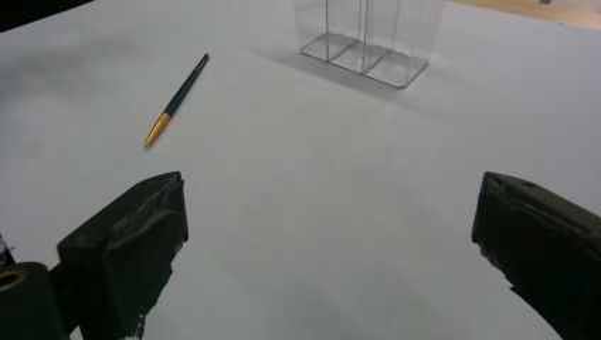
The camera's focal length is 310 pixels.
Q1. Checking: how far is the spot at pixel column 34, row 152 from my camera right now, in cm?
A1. Around 26.5 cm.

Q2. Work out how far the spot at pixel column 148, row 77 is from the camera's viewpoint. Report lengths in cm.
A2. Around 32.9 cm.

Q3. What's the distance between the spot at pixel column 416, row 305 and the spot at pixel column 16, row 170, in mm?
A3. Around 316 mm.

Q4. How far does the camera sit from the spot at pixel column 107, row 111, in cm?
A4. Around 29.5 cm.

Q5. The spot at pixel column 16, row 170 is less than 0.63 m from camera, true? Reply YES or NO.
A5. YES.

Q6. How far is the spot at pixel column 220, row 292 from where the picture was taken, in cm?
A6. Around 17.3 cm.

